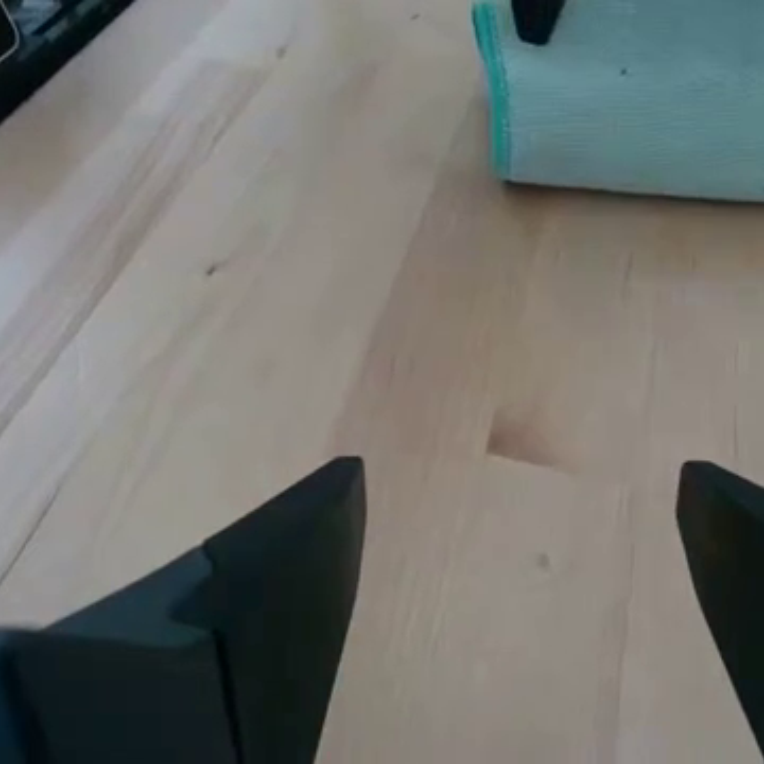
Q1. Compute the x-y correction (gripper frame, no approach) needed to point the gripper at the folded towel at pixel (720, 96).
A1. 3.3 in to the right, then 2.6 in up

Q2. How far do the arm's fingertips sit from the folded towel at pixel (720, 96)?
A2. 8.3 in

